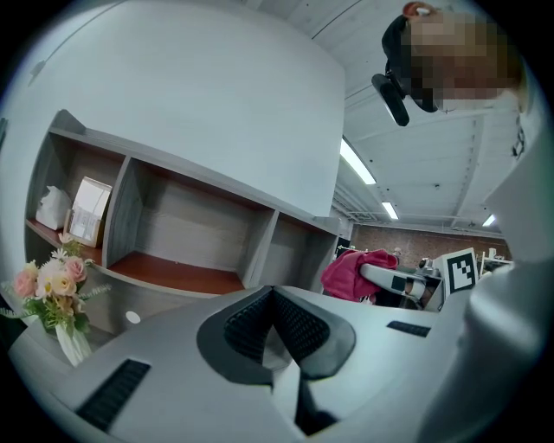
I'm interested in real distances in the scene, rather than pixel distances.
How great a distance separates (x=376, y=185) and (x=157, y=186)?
145.77 inches

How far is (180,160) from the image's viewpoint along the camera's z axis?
27.4 cm

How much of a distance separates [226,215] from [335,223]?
0.355 m

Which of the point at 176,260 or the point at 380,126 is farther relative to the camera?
the point at 380,126

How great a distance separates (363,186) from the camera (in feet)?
9.520

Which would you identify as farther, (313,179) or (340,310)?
(313,179)

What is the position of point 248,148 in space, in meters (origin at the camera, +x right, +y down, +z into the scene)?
(-0.087, -0.226, 0.370)

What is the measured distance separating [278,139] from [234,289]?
0.483 metres

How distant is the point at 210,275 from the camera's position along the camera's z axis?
0.301 m

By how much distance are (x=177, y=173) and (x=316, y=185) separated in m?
0.487

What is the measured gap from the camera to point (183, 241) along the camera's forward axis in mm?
299

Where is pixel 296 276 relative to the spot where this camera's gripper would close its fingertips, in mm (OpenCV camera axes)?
(72, 173, 396)

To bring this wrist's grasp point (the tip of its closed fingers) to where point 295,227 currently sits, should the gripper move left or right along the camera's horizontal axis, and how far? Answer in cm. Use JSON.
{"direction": "right", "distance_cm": 6.2}

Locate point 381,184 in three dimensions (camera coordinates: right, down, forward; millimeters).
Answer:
(2449, -854, 2531)

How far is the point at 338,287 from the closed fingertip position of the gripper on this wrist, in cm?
14.7

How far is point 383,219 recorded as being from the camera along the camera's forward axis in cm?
387.9

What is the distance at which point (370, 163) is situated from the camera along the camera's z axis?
6.798 feet

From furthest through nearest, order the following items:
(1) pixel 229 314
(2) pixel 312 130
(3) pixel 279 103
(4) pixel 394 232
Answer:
(4) pixel 394 232 > (2) pixel 312 130 > (3) pixel 279 103 > (1) pixel 229 314

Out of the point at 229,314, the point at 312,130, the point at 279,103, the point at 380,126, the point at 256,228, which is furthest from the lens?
the point at 380,126

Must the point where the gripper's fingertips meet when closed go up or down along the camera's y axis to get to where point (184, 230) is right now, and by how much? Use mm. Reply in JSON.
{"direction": "up", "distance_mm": 28}

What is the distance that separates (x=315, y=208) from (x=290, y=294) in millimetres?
480

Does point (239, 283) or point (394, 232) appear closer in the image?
point (239, 283)

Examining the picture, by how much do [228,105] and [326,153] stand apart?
458mm

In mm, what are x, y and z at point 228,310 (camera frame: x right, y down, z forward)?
(-29, 54, 67)

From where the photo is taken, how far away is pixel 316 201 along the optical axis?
0.534 metres

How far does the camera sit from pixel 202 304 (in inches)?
2.72

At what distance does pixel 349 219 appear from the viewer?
4.528 meters
